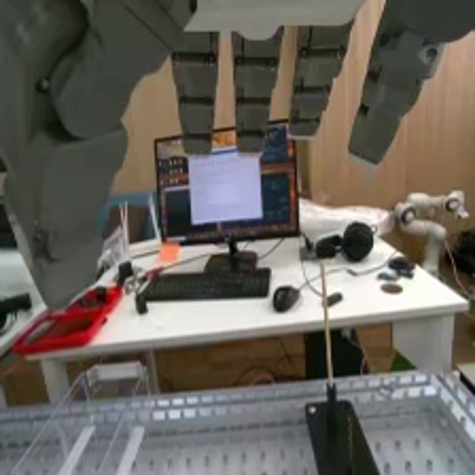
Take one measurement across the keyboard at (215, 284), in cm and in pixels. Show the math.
Actual size ~ 41.6 cm
Edge pixels: (147, 287), (267, 282)
Apparent size = sqrt((267 - 147)**2 + (287 - 282)**2) = 120 px
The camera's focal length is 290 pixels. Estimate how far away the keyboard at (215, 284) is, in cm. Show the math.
Depth = focal length * actual size / apparent size = 290 * 41.6 / 120 = 100.5 cm
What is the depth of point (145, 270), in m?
1.191
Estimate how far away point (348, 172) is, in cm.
252.8
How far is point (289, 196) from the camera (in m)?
1.049
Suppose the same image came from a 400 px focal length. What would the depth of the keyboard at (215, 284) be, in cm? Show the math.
Depth = focal length * actual size / apparent size = 400 * 41.6 / 120 = 138.7 cm
